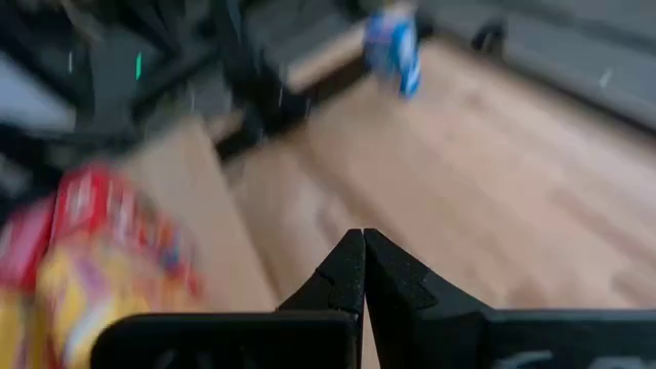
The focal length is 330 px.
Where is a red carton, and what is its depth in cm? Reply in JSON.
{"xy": [26, 229], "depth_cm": 24.2}
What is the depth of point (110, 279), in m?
0.198
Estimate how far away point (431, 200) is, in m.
0.470
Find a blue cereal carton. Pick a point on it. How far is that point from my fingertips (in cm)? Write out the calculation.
Where the fingertips would meet: pixel (366, 242), depth ≈ 10.9 cm
Blue cereal carton: pixel (391, 30), depth ≈ 53.0 cm
Ahead = object depth - fingertip depth = 53.0 - 10.9 = 42.1 cm
Right of the fingertips ≈ 8.0 cm
Down from the fingertips ≈ -26.7 cm
Straight-line distance = √(ahead² + right² + down²) = √(42.1² + 8.0² + (-26.7)²) = 50.5 cm
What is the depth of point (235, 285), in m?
0.310
